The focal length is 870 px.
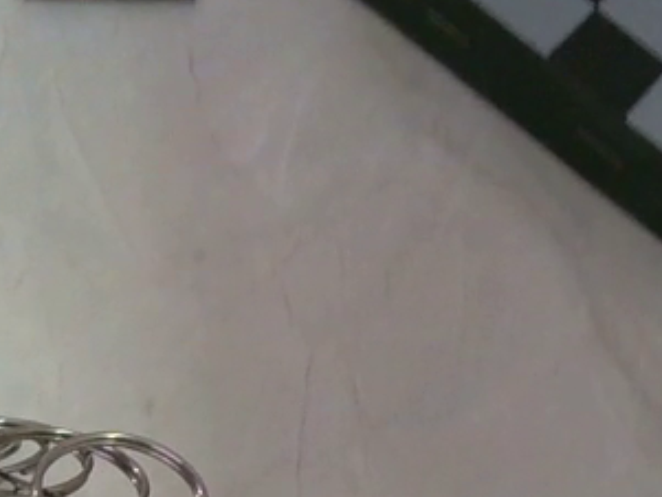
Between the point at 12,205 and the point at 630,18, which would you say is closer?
the point at 12,205

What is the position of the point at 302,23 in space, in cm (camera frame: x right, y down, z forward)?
(-1.2, -9.6, 38.8)

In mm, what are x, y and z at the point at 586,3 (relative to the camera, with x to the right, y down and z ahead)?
(106, -101, 369)

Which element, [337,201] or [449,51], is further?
[449,51]

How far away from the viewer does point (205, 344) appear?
30.6cm

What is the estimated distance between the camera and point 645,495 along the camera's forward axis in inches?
12.08

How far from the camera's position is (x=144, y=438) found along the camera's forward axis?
11.16 inches

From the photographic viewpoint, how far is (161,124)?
0.35 metres

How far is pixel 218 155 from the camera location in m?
0.35

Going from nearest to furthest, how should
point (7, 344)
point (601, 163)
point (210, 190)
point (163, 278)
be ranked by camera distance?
point (7, 344)
point (163, 278)
point (210, 190)
point (601, 163)

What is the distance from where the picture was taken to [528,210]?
362mm

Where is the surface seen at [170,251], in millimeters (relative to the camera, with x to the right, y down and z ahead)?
(-58, 2, 321)

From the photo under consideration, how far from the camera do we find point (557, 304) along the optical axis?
0.34 metres

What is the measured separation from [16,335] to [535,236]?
202 millimetres

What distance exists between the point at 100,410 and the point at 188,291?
53 millimetres

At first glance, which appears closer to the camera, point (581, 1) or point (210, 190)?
point (210, 190)

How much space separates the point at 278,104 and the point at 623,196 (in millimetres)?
149

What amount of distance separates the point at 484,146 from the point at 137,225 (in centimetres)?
14.9

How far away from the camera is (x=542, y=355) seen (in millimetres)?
329

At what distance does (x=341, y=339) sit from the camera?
31.6 cm

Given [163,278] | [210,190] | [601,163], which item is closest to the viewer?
[163,278]

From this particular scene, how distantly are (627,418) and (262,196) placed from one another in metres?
0.17

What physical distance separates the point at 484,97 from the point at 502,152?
27mm
